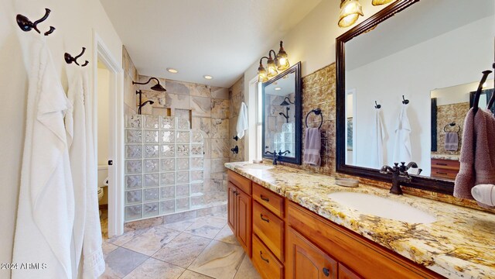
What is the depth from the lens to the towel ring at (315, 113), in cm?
152.2
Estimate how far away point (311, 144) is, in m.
1.515
